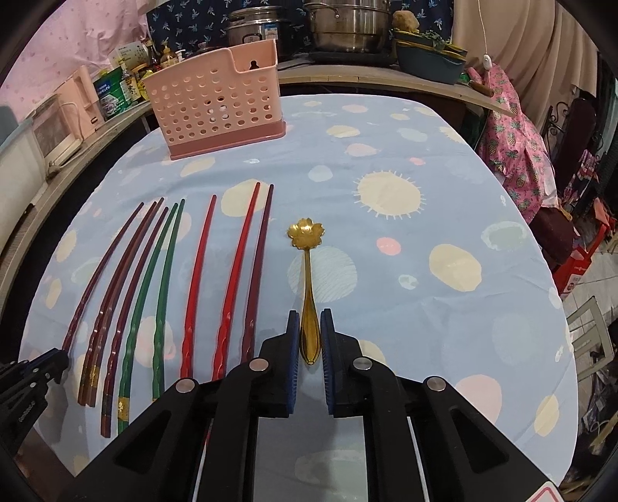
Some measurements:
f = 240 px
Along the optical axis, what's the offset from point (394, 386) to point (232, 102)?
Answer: 18.5 cm.
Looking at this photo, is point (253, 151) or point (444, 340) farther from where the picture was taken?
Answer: Point (253, 151).
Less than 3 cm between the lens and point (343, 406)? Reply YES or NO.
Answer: NO.
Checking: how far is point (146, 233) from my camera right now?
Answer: 21.0 cm.
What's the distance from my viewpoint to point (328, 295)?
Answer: 15.8 cm.
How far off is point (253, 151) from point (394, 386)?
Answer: 29.8 cm.
